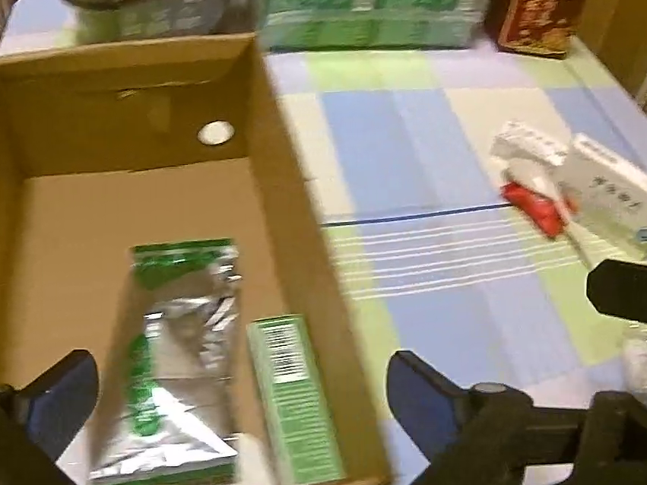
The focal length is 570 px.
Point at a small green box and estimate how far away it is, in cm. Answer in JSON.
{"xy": [302, 443], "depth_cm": 28.3}
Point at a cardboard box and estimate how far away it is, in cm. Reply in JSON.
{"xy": [79, 158], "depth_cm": 47.3}
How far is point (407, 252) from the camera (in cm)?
44.7
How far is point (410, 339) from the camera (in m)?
0.393
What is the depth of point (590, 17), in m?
0.878
